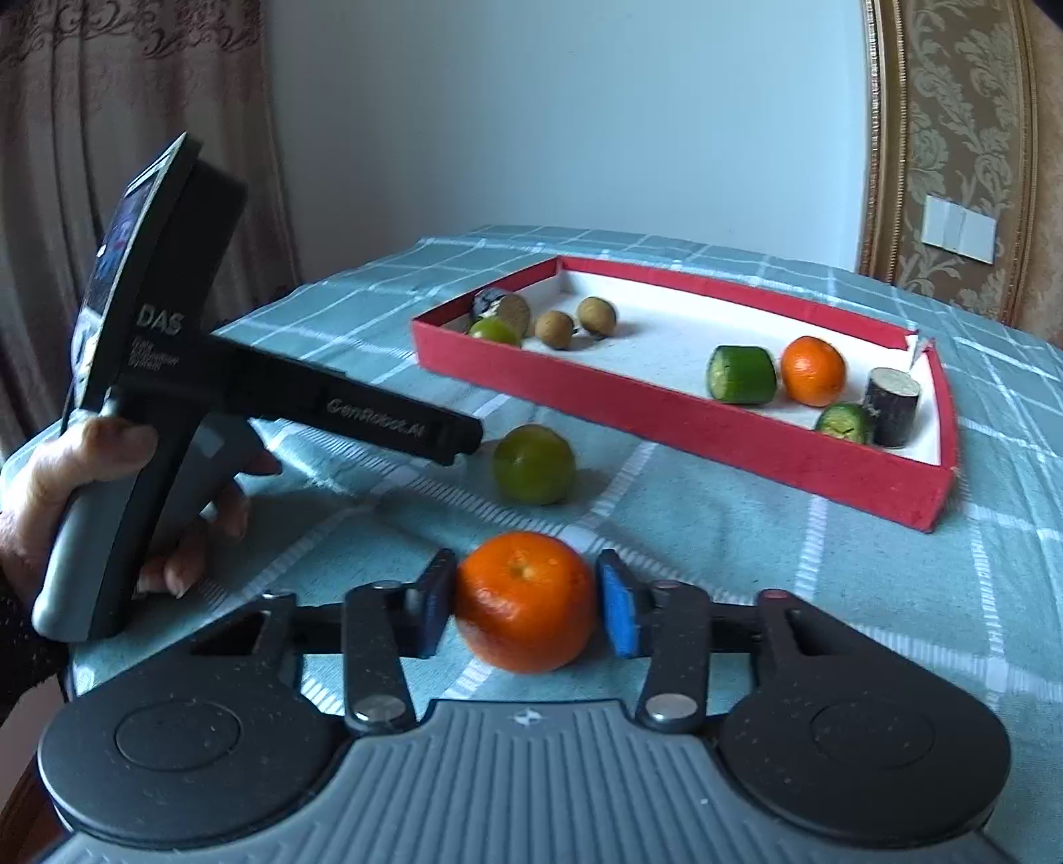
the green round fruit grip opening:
3.4 cm.
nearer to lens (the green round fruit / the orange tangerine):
The orange tangerine.
